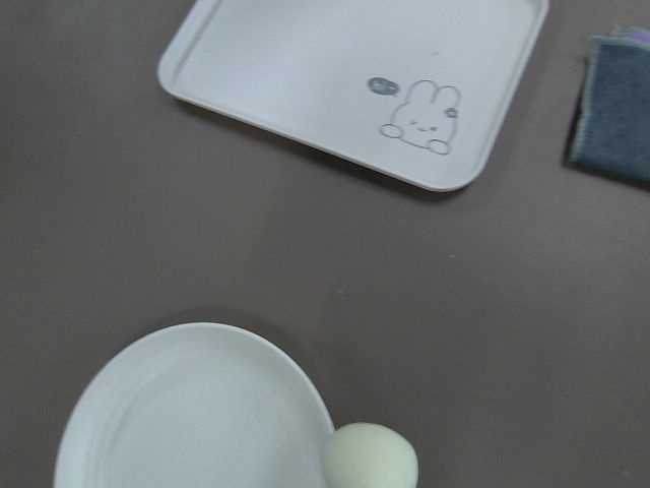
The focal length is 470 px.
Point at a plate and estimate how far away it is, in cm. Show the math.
Location: (201, 406)
Edge pixels: (76, 405), (324, 405)
Span in pixels = 324 - 76 = 248 px
Actual span ~ 17.3 cm
Distance from the camera = focal length * actual span / span in pixels = 470 * 17.3 / 248 = 32.8 cm
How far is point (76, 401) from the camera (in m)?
0.35
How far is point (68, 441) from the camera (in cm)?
31.9
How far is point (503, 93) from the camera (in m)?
0.38
